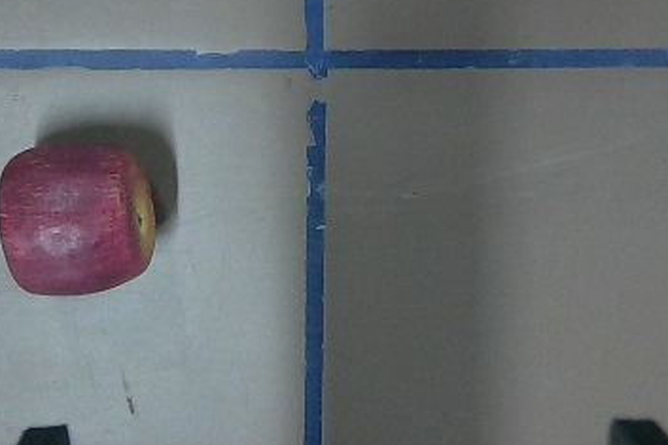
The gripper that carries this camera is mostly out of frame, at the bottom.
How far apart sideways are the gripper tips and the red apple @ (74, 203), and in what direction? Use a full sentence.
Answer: The lateral move that lines the hand up with the red apple @ (74, 203) is 103 millimeters to the left.
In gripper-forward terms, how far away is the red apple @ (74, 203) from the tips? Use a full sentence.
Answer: The red apple @ (74, 203) lies ahead of the gripper tips, along the gripper axis, by 249 millimeters.
